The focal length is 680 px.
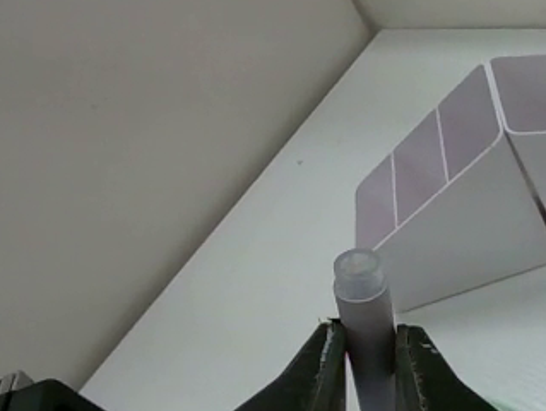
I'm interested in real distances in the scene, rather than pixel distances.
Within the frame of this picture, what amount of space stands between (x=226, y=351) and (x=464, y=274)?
0.249 meters

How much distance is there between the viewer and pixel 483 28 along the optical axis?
767mm

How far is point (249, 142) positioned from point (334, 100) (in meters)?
0.120

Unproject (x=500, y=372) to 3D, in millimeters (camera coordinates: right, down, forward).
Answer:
(162, 119, 457)

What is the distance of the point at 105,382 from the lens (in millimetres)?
723

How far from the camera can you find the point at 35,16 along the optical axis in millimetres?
666

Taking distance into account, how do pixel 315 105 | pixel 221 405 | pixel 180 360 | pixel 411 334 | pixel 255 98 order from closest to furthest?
pixel 411 334 < pixel 221 405 < pixel 180 360 < pixel 255 98 < pixel 315 105

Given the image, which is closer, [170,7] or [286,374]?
[286,374]

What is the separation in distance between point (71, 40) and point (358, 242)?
1.157 ft

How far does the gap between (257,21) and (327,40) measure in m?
0.111

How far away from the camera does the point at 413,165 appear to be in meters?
0.526

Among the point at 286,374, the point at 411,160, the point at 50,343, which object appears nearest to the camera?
the point at 286,374

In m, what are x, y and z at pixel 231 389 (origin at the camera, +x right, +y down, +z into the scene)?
(-0.035, 0.165, 0.605)

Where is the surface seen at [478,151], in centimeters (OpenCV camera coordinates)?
(15.0, -3.9, 48.0)

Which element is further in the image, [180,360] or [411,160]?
[180,360]

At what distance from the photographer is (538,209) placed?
1.506 ft

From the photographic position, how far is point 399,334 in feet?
0.435

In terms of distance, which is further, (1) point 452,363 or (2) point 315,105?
(2) point 315,105

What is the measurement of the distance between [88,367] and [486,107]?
1.694 feet

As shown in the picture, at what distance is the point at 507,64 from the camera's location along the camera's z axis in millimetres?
484

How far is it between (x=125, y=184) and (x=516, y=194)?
0.440m

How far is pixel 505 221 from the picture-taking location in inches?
18.40

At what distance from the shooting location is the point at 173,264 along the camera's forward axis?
0.802 metres
